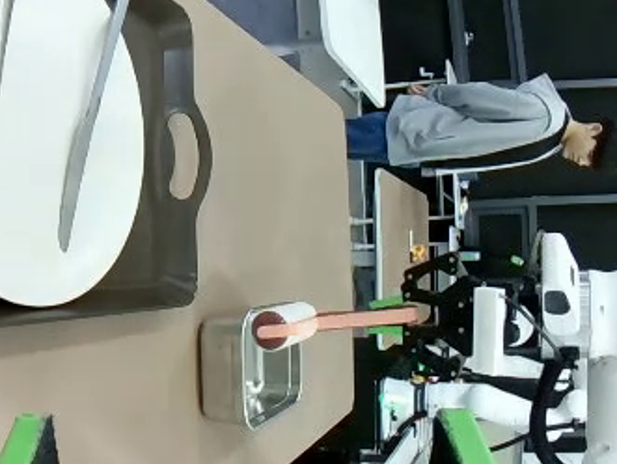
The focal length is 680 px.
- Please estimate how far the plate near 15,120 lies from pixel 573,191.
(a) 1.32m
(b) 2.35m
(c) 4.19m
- (c)
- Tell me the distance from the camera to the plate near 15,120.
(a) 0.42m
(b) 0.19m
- (a)
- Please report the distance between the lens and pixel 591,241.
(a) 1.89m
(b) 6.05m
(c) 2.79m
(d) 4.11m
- (d)
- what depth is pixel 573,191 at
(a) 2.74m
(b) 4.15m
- (b)
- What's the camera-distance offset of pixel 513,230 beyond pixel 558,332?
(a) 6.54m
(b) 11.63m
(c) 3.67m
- (c)
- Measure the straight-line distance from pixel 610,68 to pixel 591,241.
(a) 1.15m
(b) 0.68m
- (a)
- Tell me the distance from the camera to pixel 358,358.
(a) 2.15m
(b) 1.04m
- (a)
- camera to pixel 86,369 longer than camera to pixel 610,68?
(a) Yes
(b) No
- (b)
